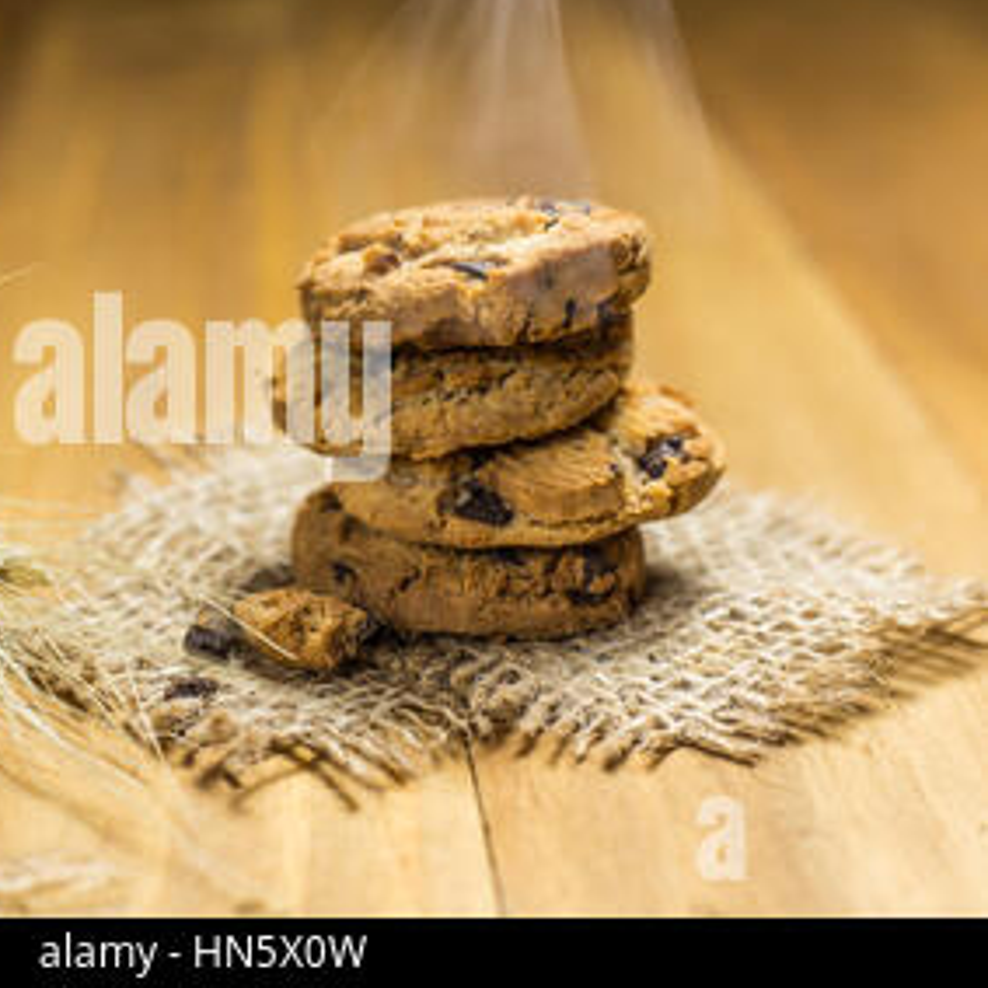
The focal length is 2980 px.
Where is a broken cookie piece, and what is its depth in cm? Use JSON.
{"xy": [301, 630], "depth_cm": 47.3}
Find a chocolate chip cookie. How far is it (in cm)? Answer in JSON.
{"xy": [553, 480], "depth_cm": 46.8}
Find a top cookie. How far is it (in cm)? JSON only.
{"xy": [480, 270], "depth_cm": 45.8}
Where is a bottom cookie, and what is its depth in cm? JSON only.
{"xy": [466, 577], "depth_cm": 47.7}
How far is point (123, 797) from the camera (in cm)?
44.7
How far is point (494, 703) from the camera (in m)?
0.46
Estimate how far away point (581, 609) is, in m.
0.48
